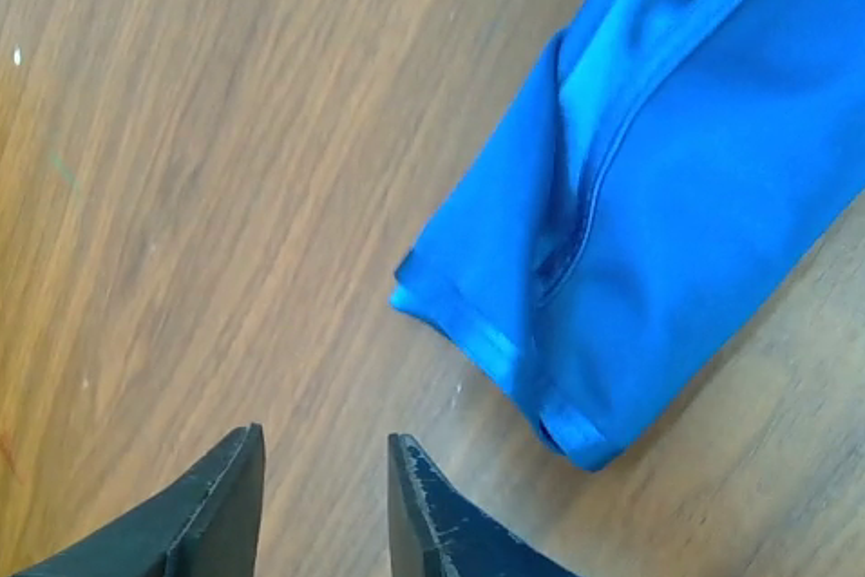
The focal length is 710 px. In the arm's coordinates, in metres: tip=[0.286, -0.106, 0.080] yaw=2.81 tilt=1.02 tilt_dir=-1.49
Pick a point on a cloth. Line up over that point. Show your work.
Cloth: at (735, 80)
Going straight down, the gripper lands at: (456, 426)
Gap right in the image ≈ 0.076 m
Gap up in the image ≈ 0.079 m
Image right, in the arm's axes = (cos(yaw), sin(yaw)) = (cos(2.81), sin(2.81)) = (-0.946, 0.326)
Image up, in the arm's axes = (-sin(yaw), cos(yaw)) = (-0.326, -0.946)
Move = gap right × image right + gap up × image up = 0.076 × (-0.946, 0.326) + 0.079 × (-0.326, -0.946) = (-0.098, -0.050) m
Target = tip + move = (0.286, -0.106) + (-0.098, -0.050) = (0.188, -0.156) m
Distance to move = √((-0.098)² + (-0.050)²) = 0.110 m
Lined up already (within 0.02 m)? 0.110 ≥ 0.02, so no
